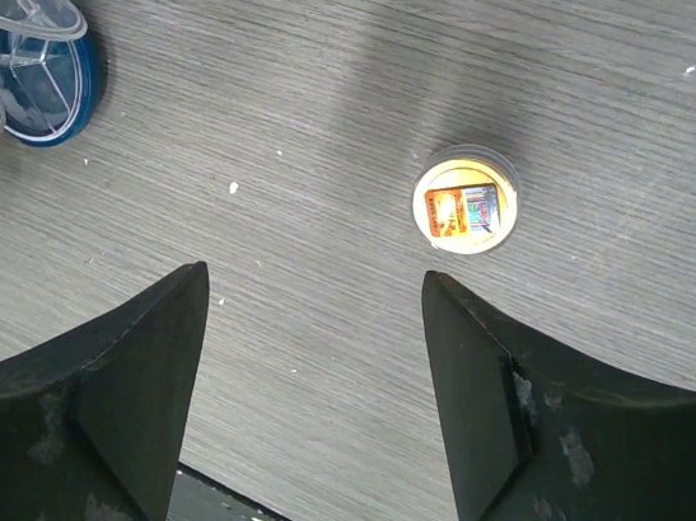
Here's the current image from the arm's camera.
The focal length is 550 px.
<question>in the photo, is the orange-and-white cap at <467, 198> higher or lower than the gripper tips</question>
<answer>higher</answer>
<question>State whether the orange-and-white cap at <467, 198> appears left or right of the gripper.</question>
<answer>right</answer>
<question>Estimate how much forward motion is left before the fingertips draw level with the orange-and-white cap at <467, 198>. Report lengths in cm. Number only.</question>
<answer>4.7</answer>
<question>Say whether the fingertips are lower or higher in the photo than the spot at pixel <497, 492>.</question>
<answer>higher</answer>
